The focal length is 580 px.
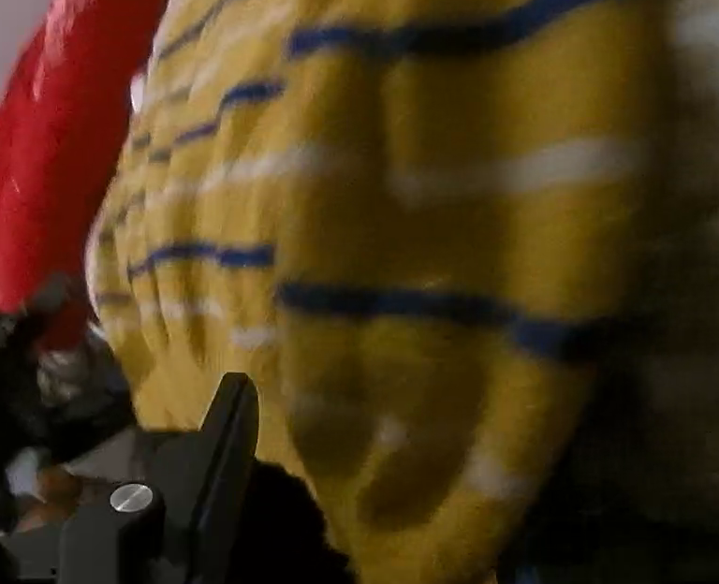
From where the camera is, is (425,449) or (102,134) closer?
(425,449)

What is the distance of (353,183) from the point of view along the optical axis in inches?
2.88

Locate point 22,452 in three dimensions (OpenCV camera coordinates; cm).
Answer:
(-18.9, 9.5, 27.8)

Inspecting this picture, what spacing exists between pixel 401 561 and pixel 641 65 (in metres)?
0.074

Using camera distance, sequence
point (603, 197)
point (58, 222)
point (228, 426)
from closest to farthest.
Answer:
point (603, 197) → point (228, 426) → point (58, 222)

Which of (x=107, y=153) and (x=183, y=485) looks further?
(x=107, y=153)

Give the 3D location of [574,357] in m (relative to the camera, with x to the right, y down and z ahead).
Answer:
(0.023, 0.008, 0.060)

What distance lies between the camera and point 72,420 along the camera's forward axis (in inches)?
12.20

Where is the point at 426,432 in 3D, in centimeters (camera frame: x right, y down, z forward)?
(0.9, 1.9, 7.5)

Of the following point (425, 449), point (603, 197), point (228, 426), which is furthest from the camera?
point (228, 426)

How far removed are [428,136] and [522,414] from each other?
0.035m

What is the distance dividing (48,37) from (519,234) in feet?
2.339

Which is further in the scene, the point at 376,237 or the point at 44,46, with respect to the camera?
the point at 44,46

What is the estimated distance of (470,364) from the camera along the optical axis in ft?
0.228

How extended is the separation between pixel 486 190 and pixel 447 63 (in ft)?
0.053

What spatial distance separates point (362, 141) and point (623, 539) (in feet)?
0.215

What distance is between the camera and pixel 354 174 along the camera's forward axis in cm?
7.3

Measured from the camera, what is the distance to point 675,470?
0.070 m

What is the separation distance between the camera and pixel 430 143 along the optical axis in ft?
0.223

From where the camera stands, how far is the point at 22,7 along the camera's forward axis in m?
1.229

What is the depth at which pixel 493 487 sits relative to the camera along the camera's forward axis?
7.0 centimetres

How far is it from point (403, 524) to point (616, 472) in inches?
1.27

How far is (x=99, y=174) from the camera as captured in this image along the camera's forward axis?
1.965ft
